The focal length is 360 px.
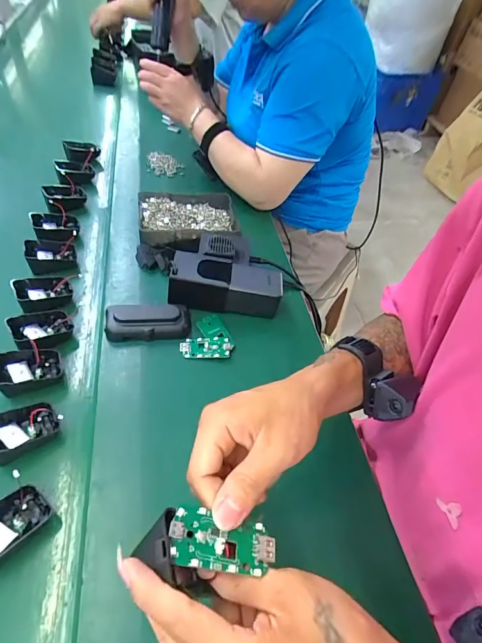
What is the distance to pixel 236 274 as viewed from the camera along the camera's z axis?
50.1 cm

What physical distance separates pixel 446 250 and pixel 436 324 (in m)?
0.066

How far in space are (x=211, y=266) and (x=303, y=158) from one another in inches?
11.91

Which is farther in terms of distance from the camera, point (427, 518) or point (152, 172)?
point (152, 172)

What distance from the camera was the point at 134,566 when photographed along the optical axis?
0.192 m

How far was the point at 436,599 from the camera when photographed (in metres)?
0.304

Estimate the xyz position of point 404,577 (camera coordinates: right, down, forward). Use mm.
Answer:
(188, 295, 417)

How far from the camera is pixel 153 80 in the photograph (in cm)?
68.2

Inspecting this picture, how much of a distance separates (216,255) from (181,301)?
0.083 meters

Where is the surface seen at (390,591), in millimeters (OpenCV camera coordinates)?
(170, 307, 413)

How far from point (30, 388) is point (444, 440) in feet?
1.367

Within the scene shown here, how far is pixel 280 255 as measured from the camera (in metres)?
0.830

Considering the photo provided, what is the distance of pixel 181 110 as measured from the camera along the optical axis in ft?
2.401

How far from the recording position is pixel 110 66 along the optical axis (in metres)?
1.133

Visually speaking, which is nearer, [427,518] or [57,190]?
[427,518]

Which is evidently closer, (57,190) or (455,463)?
(455,463)

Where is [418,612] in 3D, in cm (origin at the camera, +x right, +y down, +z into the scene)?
(19.6, 32.0, 39.9)

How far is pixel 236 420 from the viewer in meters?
0.242

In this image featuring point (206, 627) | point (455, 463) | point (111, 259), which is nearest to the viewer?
point (206, 627)

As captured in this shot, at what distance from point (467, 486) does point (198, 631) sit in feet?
0.655

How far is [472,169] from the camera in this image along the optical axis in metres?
2.090

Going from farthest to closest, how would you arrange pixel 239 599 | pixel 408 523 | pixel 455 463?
pixel 408 523
pixel 455 463
pixel 239 599

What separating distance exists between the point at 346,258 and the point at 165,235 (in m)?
0.629
